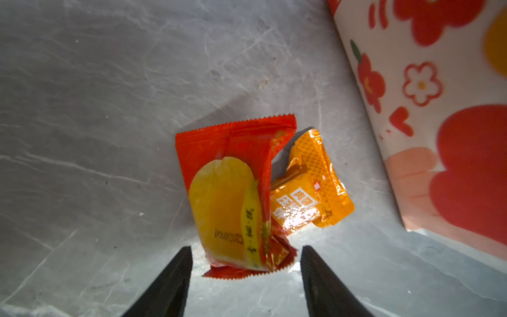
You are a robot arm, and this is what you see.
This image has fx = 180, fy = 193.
<question>The small orange packet at (310, 197) — how far ahead of the fingertips along the approach axis?
(1) 74 mm
(2) 336 mm
(3) 34 mm
(4) 157 mm</question>
<answer>(3) 34 mm</answer>
<question>How much should the hand move in the plane at right angles to the fingers to point right at the small orange packet at (310, 197)?
(1) right: 44 mm; up: 10 mm
(2) left: 44 mm; up: 10 mm</question>
<answer>(1) right: 44 mm; up: 10 mm</answer>
